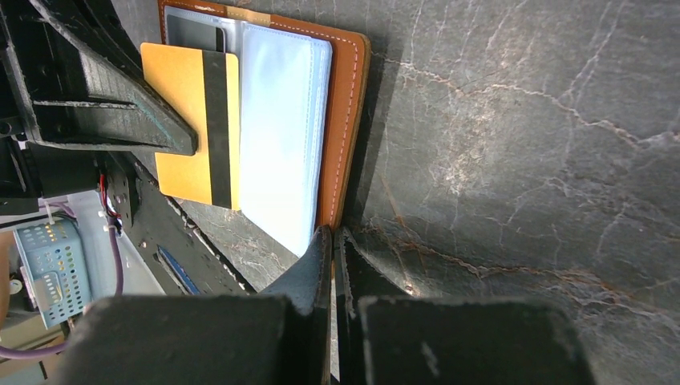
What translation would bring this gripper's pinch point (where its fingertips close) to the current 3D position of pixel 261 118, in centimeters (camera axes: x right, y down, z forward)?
(-3.4, -5.1, 0.8)

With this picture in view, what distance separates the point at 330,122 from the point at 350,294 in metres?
0.073

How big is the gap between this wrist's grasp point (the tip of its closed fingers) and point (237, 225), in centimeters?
9.5

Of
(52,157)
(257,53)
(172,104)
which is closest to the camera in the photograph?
(257,53)

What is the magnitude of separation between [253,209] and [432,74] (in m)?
0.112

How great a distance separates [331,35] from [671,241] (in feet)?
0.368

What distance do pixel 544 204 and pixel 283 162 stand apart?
101 millimetres

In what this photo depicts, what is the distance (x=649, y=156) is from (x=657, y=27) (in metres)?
0.027

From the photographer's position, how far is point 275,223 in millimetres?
168

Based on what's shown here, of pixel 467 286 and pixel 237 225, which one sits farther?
pixel 237 225

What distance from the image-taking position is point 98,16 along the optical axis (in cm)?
17.9

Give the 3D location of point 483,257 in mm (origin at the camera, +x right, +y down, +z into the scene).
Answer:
(47, 21, 111)

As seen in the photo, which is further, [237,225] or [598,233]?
[237,225]

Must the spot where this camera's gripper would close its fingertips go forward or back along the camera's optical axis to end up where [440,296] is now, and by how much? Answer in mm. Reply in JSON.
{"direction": "back", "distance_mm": 24}

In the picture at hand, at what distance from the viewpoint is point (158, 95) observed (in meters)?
0.181

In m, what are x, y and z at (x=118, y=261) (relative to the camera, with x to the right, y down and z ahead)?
(-0.284, 0.088, 0.444)

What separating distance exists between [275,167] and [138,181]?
0.808 ft

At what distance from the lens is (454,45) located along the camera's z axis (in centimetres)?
10.2

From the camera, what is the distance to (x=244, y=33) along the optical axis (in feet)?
0.501

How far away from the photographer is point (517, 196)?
0.100m

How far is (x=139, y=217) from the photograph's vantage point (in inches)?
14.18

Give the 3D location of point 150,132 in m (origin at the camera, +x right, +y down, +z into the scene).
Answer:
(-0.101, -0.033, 0.186)

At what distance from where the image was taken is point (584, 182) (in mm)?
87

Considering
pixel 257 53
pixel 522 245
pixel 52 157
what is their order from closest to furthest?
1. pixel 522 245
2. pixel 257 53
3. pixel 52 157

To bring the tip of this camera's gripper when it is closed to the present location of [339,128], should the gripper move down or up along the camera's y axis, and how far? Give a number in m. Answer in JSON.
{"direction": "up", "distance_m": 0.041}

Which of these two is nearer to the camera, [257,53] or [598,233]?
[598,233]

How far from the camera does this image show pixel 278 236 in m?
0.168
